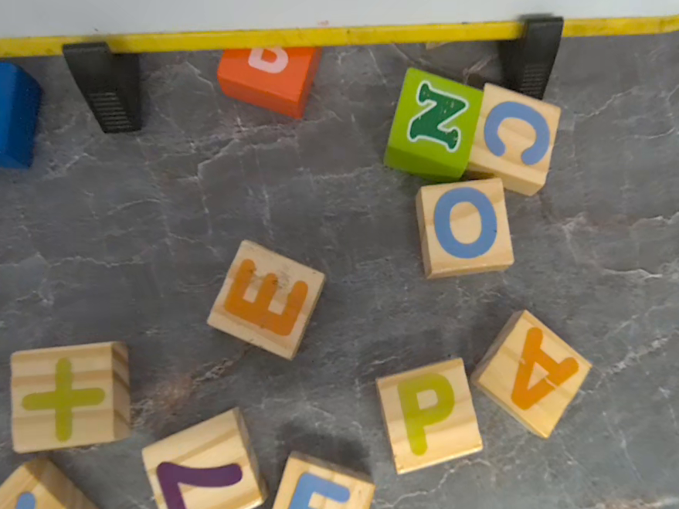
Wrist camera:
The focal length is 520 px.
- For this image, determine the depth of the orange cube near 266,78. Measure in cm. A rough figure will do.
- 18 cm
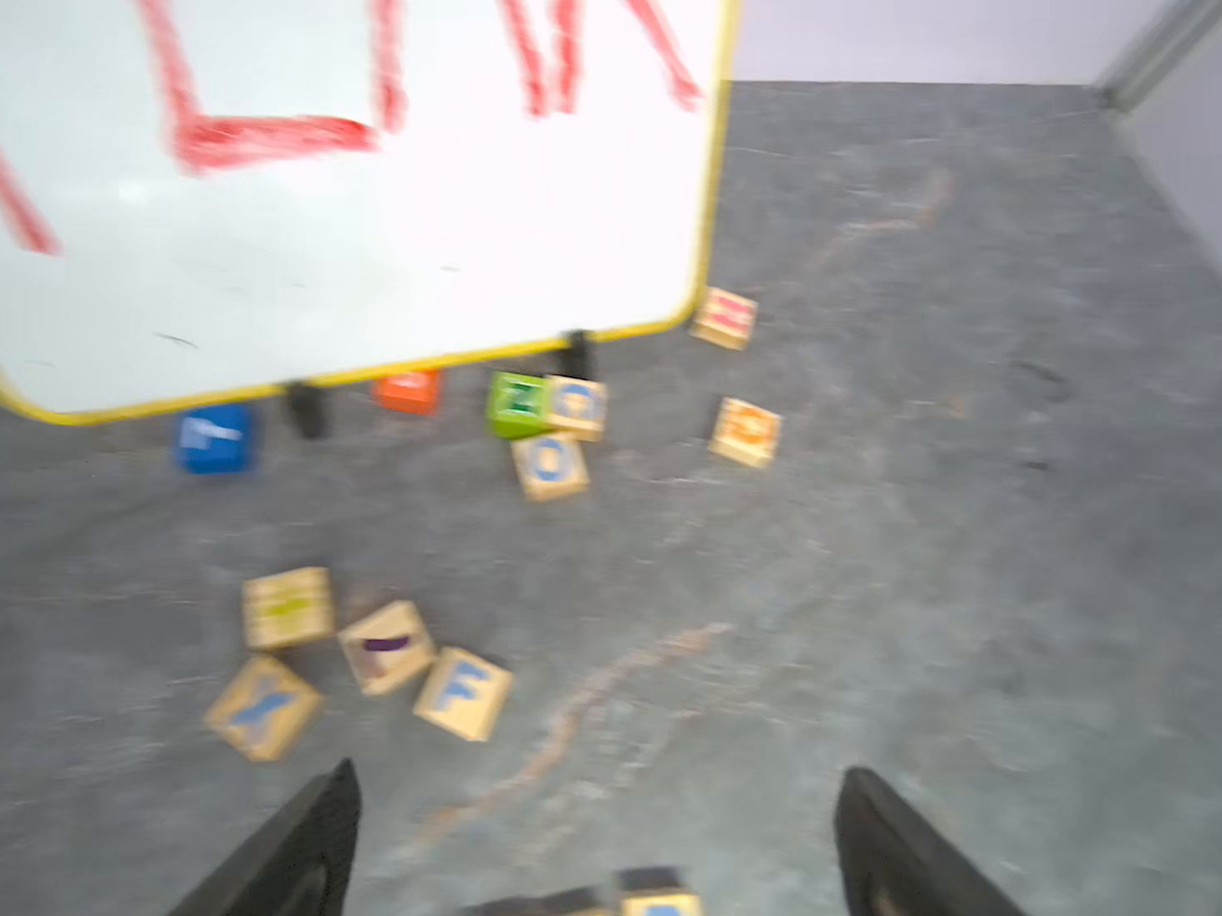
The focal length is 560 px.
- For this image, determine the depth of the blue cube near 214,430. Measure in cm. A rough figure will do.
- 29 cm
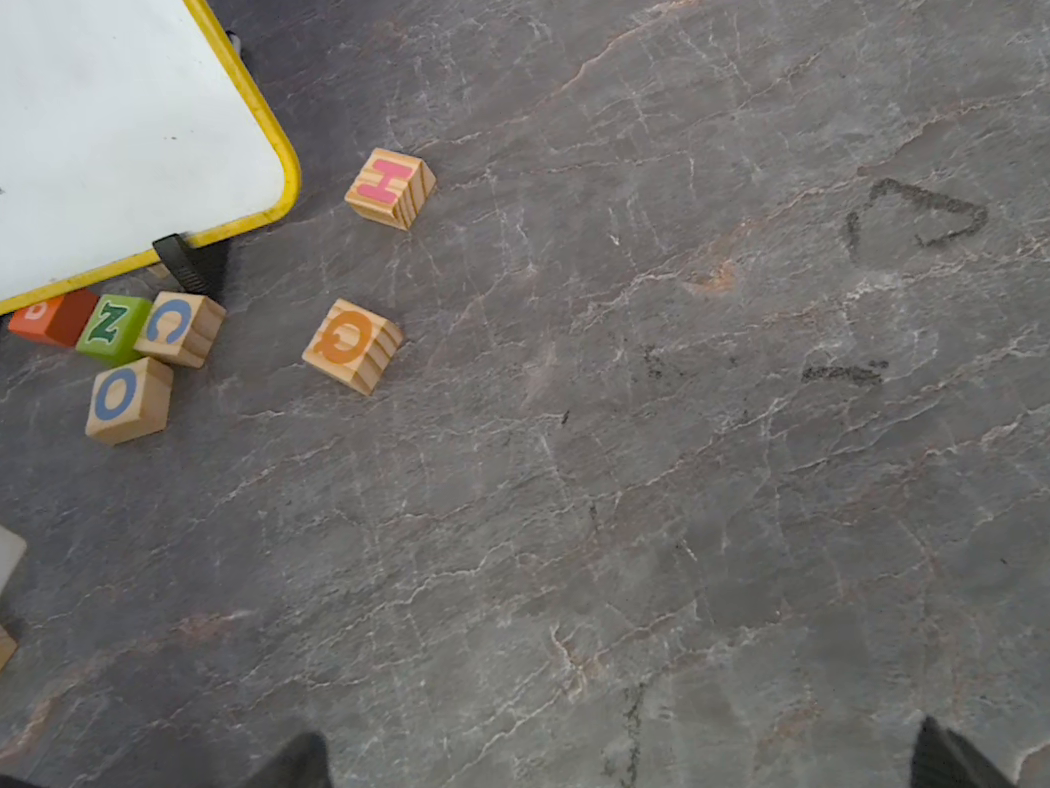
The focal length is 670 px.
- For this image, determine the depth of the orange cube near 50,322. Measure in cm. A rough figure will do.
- 34 cm
